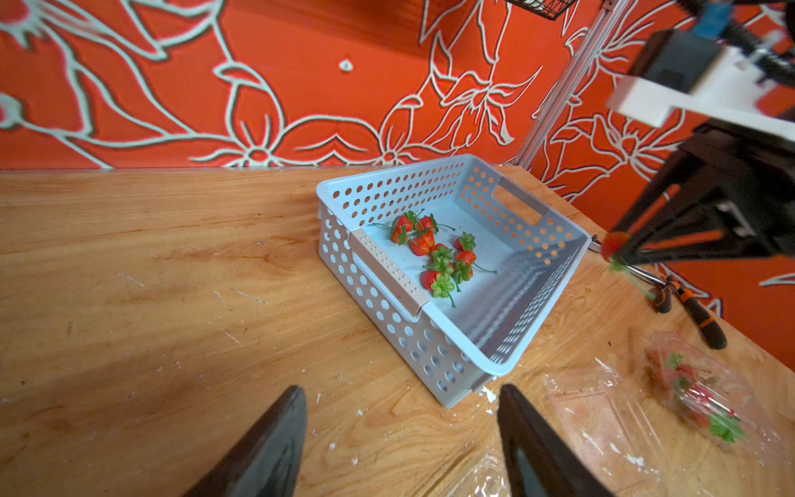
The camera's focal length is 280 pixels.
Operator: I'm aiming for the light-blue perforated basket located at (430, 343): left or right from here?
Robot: Right for the light-blue perforated basket located at (430, 343).
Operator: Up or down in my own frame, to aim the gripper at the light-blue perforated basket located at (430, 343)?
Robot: Move down.
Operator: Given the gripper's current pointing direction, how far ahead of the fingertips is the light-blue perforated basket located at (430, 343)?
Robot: Around 0.09 metres forward.
